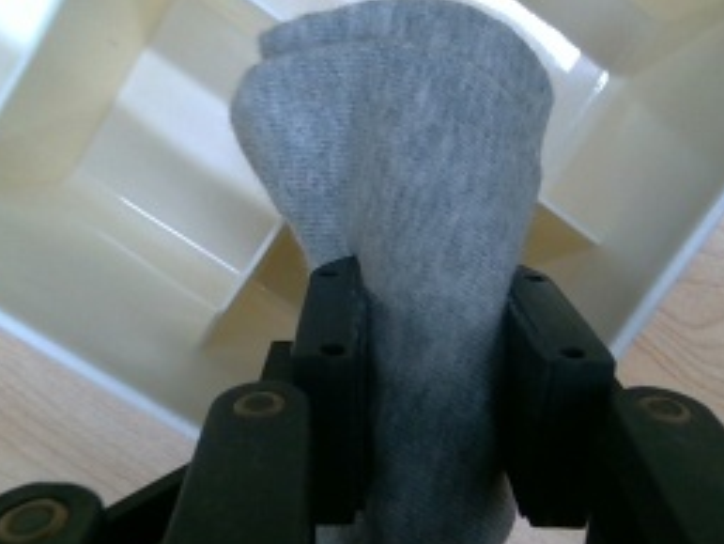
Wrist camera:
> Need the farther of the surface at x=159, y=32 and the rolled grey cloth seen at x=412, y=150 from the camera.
surface at x=159, y=32
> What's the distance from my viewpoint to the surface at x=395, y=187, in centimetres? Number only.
8.8
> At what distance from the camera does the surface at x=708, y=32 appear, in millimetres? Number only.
137
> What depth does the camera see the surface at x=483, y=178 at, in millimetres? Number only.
88
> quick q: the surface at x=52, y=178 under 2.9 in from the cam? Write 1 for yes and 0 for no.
0
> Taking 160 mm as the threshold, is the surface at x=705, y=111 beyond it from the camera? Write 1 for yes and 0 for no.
0
